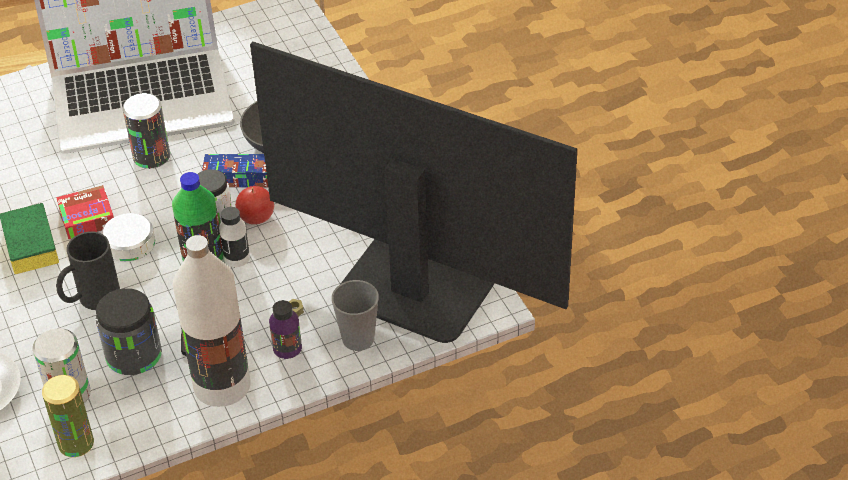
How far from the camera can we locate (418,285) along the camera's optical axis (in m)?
2.561

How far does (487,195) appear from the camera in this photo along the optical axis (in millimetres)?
2382

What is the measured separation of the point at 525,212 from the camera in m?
2.366

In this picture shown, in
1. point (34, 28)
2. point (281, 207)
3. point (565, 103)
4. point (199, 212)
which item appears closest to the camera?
point (199, 212)

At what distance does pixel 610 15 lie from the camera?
4.310 metres

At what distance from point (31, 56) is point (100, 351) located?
1.425 m

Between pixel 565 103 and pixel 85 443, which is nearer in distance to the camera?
pixel 85 443

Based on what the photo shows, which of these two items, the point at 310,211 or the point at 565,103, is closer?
the point at 310,211

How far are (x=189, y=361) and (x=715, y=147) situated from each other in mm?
1898

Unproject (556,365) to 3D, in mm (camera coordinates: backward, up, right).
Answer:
(-3480, -268, 283)

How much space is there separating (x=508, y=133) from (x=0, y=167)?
1.032 metres

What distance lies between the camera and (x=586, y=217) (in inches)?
149.12

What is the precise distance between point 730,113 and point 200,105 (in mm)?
1599

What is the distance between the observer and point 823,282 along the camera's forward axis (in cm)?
362.7

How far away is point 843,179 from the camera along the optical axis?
3.855m

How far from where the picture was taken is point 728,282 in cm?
363.4

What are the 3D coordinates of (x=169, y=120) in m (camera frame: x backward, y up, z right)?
(-2.903, 0.213, -0.454)
